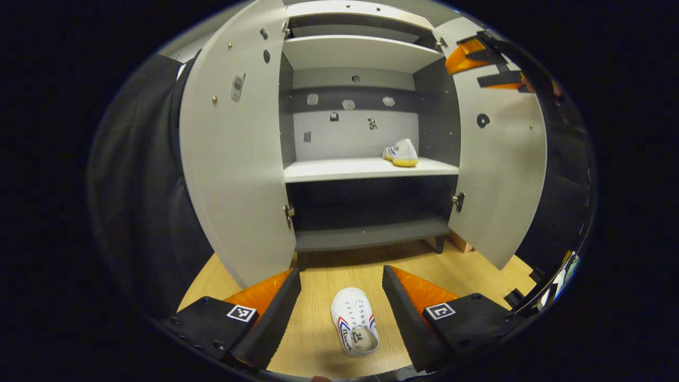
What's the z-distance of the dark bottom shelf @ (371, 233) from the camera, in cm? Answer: 44.1 cm
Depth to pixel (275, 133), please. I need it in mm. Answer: 324 mm
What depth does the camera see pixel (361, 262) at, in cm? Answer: 46.1 cm
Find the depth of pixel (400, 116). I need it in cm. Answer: 56.3 cm
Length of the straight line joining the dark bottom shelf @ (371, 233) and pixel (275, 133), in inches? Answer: 14.5 in
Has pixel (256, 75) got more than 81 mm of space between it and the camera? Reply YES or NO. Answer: YES
